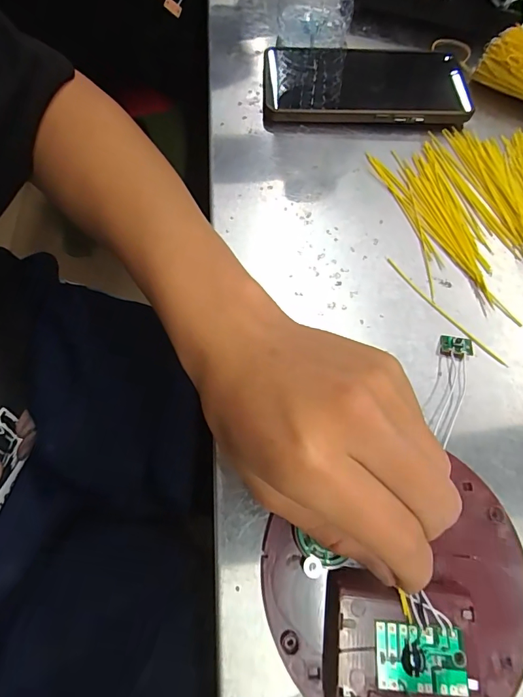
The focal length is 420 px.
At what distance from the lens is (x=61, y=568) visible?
32.0 cm

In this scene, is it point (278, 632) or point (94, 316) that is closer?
point (278, 632)

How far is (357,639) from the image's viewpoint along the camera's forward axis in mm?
187

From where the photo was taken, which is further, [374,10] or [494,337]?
[374,10]

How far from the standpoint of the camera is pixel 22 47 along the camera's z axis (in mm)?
240

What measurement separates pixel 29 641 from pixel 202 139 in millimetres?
527

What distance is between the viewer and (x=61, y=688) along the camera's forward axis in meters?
0.29

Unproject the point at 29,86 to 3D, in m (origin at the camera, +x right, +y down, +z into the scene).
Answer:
(-0.144, -0.165, 0.245)

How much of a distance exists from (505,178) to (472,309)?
0.11m

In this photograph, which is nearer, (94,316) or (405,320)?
(405,320)

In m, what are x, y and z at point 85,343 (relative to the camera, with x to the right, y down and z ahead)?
(-0.150, -0.009, 0.367)

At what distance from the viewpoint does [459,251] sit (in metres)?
0.27

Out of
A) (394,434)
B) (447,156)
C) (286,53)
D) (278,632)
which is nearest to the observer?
(394,434)

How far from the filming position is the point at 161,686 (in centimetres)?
30.3

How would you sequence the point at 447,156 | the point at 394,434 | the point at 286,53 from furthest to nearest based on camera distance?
the point at 286,53 → the point at 447,156 → the point at 394,434

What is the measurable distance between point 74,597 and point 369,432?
10.52 inches

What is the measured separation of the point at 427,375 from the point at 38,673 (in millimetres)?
300

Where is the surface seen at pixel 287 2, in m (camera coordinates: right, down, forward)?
(0.024, -0.310, 0.332)

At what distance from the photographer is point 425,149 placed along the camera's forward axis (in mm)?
296

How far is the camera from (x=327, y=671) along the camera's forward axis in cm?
18.6

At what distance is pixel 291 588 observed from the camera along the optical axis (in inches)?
8.13

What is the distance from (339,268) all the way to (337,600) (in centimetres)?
17.4

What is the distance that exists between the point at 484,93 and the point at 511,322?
216mm
